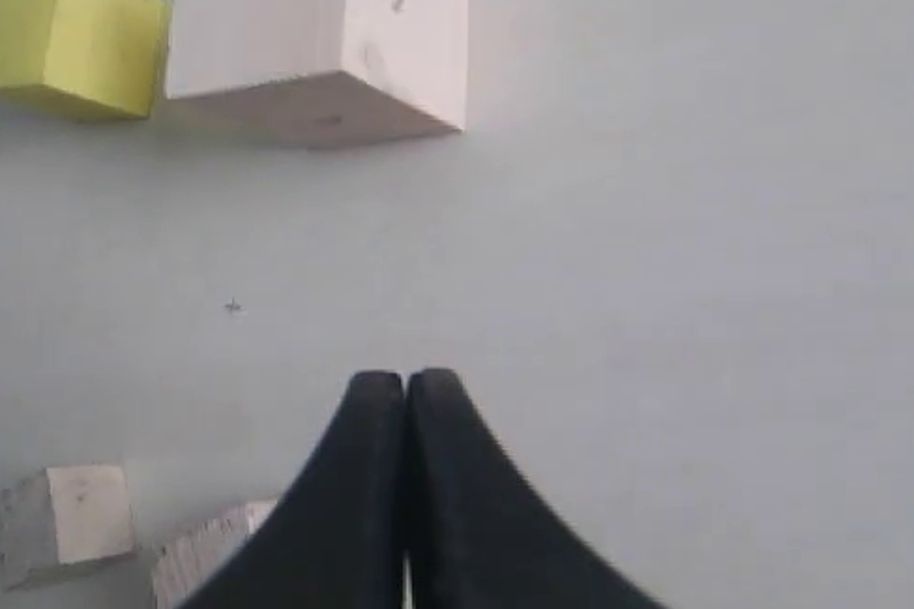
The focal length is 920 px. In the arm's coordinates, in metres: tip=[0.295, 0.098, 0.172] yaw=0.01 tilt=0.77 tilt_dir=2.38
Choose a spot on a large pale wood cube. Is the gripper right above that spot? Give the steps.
Large pale wood cube: at (319, 30)
Where the gripper would land: (753, 385)
Offset right in the image ~ -0.111 m
Offset up in the image ~ 0.108 m
Image right, in the arm's axes = (cos(yaw), sin(yaw)) = (cos(0.01), sin(0.01)) = (1.000, 0.010)
Image up, in the arm's axes = (-sin(yaw), cos(yaw)) = (-0.010, 1.000)
Move = offset right * image right + offset up * image up = -0.111 * (1.000, 0.010) + 0.108 * (-0.010, 1.000) = (-0.112, 0.107) m
Goal = tip + move = (0.295, 0.098) + (-0.112, 0.107) = (0.183, 0.205) m
Length of the move = sqrt((-0.112)**2 + 0.107**2) = 0.155 m
Lined up (within 0.02 m)? 0.155 >= 0.02, so no
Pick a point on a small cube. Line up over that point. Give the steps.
Small cube: at (66, 518)
Where the gripper would land: (753, 385)
Offset right in the image ~ -0.269 m
Offset up in the image ~ -0.065 m
Image right, in the arm's axes = (cos(yaw), sin(yaw)) = (cos(0.01), sin(0.01)) = (1.000, 0.010)
Image up, in the arm's axes = (-sin(yaw), cos(yaw)) = (-0.010, 1.000)
Move = offset right * image right + offset up * image up = -0.269 * (1.000, 0.010) + (-0.065) * (-0.010, 1.000) = (-0.268, -0.068) m
Goal = tip + move = (0.295, 0.098) + (-0.268, -0.068) = (0.027, 0.030) m
Length of the move = sqrt((-0.268)**2 + (-0.068)**2) = 0.276 m
Lined up already (within 0.02 m)? 0.276 >= 0.02, so no
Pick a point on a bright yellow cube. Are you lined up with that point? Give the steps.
Bright yellow cube: at (70, 40)
Where the gripper would land: (753, 385)
Offset right in the image ~ -0.282 m
Offset up in the image ~ 0.141 m
Image right, in the arm's axes = (cos(yaw), sin(yaw)) = (cos(0.01), sin(0.01)) = (1.000, 0.010)
Image up, in the arm's axes = (-sin(yaw), cos(yaw)) = (-0.010, 1.000)
Move = offset right * image right + offset up * image up = -0.282 * (1.000, 0.010) + 0.141 * (-0.010, 1.000) = (-0.283, 0.138) m
Goal = tip + move = (0.295, 0.098) + (-0.283, 0.138) = (0.012, 0.236) m
Length of the move = sqrt((-0.283)**2 + 0.138**2) = 0.315 m
Lined up (within 0.02 m)? 0.315 >= 0.02, so no
